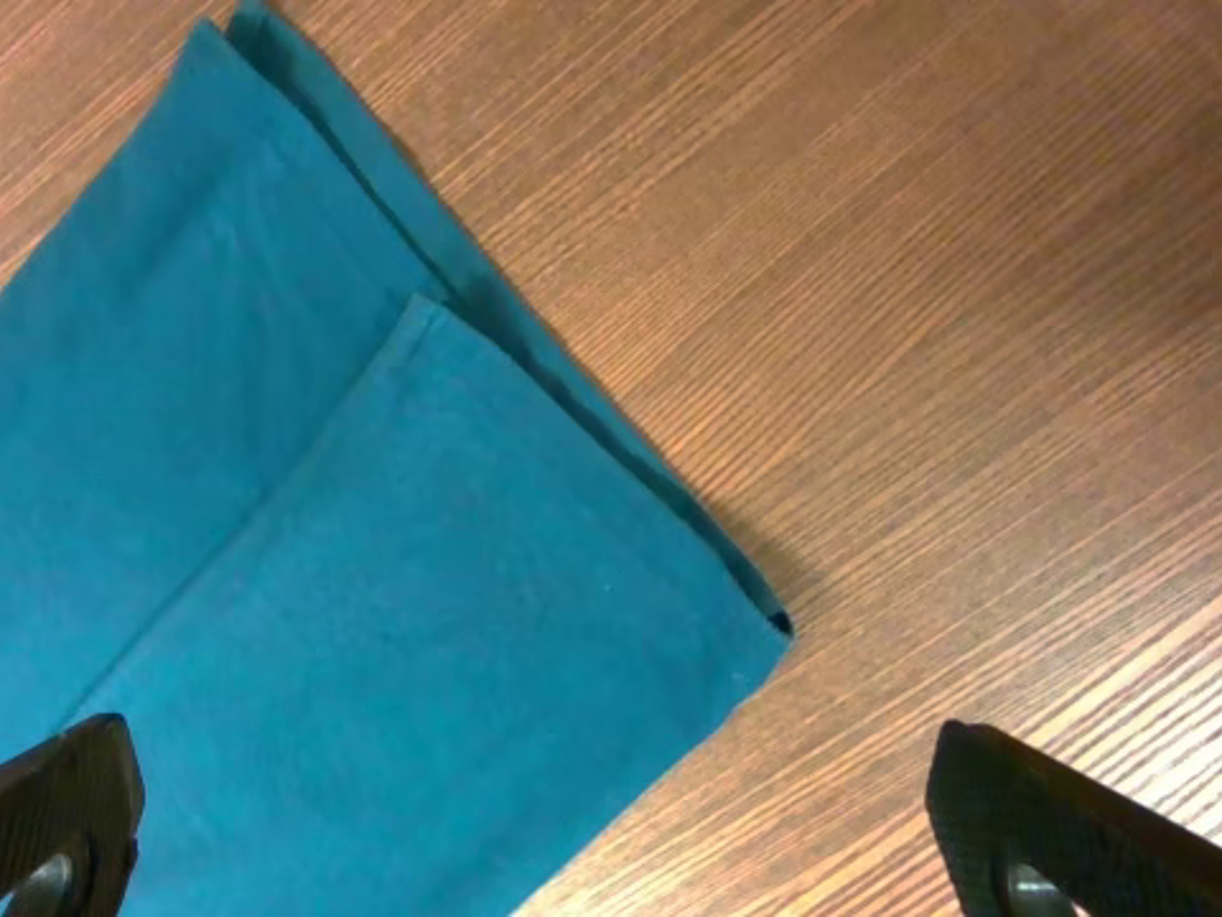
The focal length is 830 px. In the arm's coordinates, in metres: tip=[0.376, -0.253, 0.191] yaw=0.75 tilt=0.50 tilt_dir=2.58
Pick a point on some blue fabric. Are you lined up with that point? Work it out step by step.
Blue fabric: pixel (258, 508)
Going straight down, the gripper lands at: (632, 584)
Offset right in the image ≈ -0.143 m
Offset up in the image ≈ 0.025 m
Image right, in the arm's axes = (cos(yaw), sin(yaw)) = (cos(0.75), sin(0.75)) = (0.732, 0.682)
Image up, in the arm's axes = (-sin(yaw), cos(yaw)) = (-0.682, 0.732)
Move = offset right × image right + offset up × image up = -0.143 × (0.732, 0.682) + 0.025 × (-0.682, 0.732) = (-0.122, -0.079) m
New position = tip + move = (0.376, -0.253) + (-0.122, -0.079) = (0.254, -0.332) m
Length of the move = √((-0.122)² + (-0.079)²) = 0.145 m
Lined up (within 0.02 m)? 0.145 ≥ 0.02, so no
